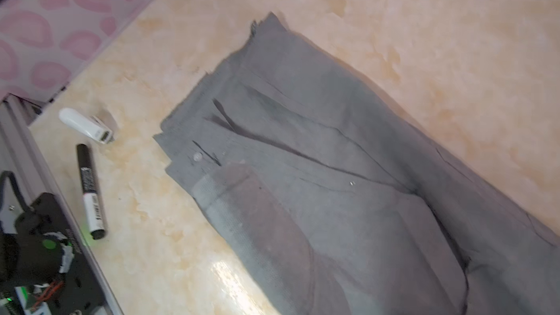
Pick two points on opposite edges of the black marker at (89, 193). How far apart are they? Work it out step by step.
True span ≈ 14.6 cm
Endpoints: (81, 143), (98, 239)
Span in the image = sqrt((98 - 81)^2 + (239 - 143)^2) = 97 px
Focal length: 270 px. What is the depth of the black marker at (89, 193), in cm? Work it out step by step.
Depth = focal length * true span / span in the image = 270 * 14.6 / 97 = 40.6 cm
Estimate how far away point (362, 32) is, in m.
0.37
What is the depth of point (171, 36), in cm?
43.3
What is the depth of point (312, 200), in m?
0.33
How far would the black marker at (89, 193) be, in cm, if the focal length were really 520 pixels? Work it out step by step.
Depth = focal length * true span / span in the image = 520 * 14.6 / 97 = 78.3 cm
